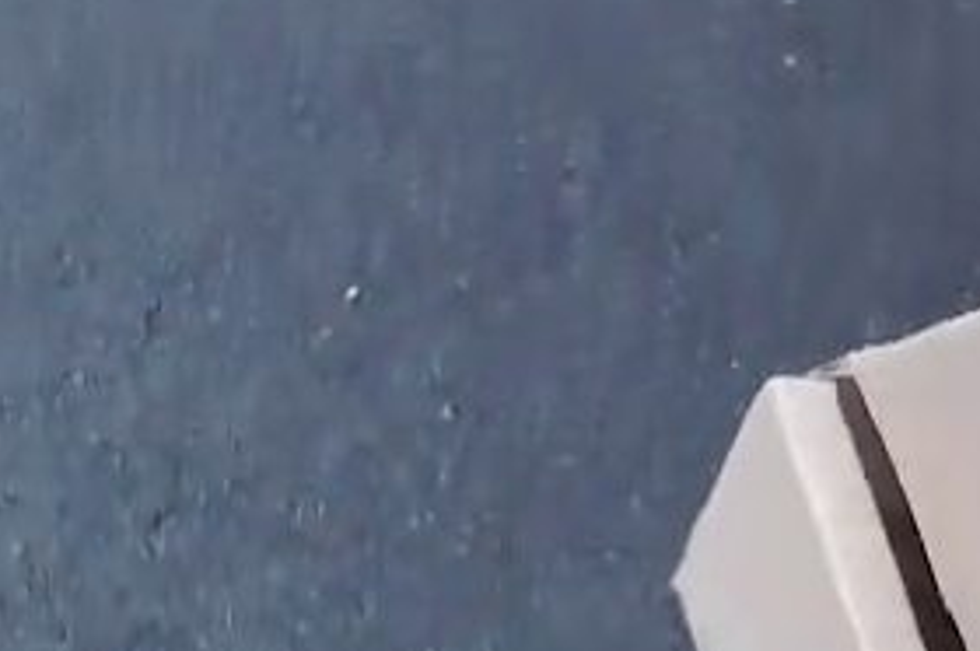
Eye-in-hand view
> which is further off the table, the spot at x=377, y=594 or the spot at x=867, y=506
the spot at x=867, y=506
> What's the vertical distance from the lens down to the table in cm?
25.7 centimeters
